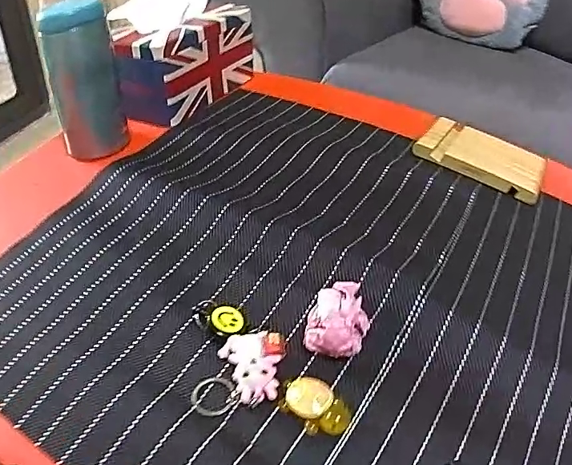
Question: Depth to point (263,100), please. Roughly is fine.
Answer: 55 centimetres.

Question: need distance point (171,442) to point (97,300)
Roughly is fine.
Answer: 12 centimetres.

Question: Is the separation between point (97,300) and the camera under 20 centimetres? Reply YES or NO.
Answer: NO.

